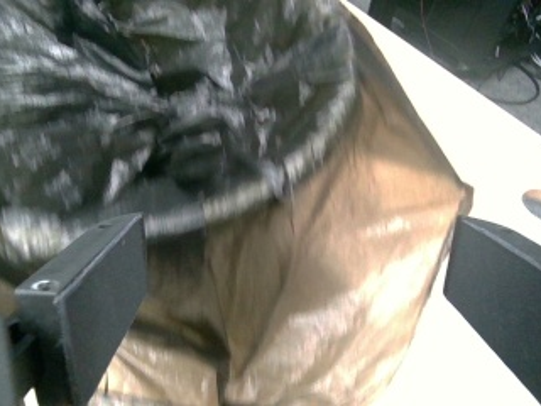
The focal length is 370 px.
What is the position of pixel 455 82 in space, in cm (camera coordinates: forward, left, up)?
(50.2, -25.0, 16.4)

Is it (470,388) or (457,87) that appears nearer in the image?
(470,388)

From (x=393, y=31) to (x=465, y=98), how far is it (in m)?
1.339

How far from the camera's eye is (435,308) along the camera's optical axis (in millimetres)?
311

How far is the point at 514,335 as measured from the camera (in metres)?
0.076

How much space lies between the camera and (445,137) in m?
0.435

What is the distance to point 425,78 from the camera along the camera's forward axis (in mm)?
503

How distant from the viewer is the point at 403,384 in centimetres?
27.6

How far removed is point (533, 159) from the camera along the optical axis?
0.421 m

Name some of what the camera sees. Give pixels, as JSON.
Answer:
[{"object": "bin", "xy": [300, 279]}]

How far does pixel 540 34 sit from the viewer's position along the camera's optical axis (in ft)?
5.313

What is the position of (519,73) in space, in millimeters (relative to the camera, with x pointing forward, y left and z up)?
(1687, -1130, 587)

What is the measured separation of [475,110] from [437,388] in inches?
13.64

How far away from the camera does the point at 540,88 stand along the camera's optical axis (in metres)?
1.630

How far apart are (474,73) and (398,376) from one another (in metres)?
1.634

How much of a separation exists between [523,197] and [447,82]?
0.194 metres
